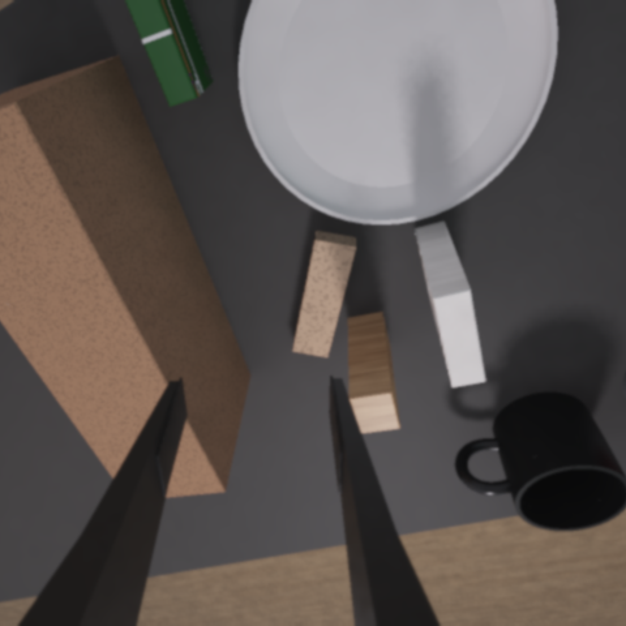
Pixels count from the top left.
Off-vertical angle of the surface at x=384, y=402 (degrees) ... 90
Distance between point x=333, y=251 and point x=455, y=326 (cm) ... 9.5
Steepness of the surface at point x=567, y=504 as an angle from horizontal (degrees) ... 90
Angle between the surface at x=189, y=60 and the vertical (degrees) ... 1
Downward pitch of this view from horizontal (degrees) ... 55
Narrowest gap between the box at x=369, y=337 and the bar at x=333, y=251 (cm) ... 0.9
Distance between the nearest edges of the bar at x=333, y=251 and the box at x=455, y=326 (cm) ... 3.8
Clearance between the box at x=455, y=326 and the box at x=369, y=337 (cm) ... 3.4
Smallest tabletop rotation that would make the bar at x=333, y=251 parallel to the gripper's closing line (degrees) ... 81
